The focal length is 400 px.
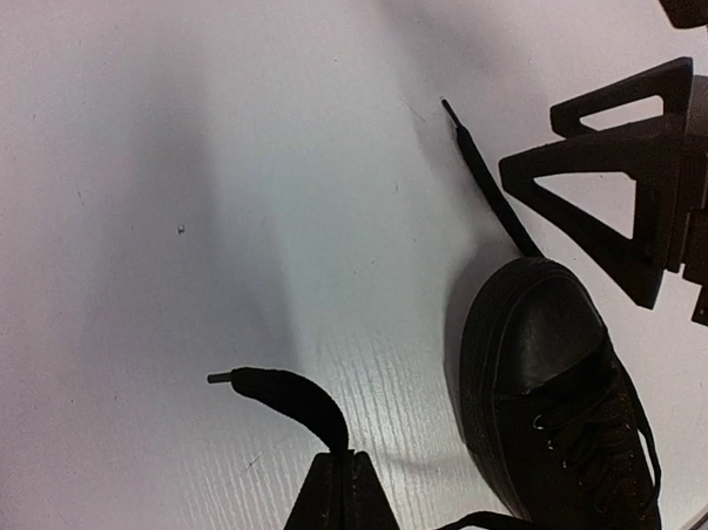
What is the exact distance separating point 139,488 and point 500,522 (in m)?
0.198

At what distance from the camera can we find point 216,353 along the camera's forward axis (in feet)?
0.574

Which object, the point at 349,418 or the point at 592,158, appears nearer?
the point at 592,158

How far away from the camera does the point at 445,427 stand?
0.625 ft

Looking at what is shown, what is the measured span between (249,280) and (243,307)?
0.013 metres

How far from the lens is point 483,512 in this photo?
0.619ft

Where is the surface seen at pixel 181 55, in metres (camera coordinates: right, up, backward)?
(-0.096, 0.117, -0.188)

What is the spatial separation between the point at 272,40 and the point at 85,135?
0.383ft

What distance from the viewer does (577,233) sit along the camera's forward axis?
14.0 centimetres

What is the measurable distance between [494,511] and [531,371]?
95 mm

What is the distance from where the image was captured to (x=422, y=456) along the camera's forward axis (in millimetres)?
187

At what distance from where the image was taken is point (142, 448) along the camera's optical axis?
0.162 meters

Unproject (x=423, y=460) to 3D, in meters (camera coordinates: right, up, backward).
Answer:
(0.036, -0.100, -0.187)

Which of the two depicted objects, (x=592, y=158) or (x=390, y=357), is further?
(x=390, y=357)

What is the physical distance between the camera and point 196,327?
6.87 inches

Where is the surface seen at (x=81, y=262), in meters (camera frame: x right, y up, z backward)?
(-0.135, 0.001, -0.167)

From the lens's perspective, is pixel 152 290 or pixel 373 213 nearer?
pixel 152 290

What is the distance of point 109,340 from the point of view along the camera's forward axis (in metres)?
0.166

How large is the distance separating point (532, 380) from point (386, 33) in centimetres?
20.7

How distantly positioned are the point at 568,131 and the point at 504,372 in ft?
0.399

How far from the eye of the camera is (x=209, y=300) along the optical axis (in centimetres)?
17.7
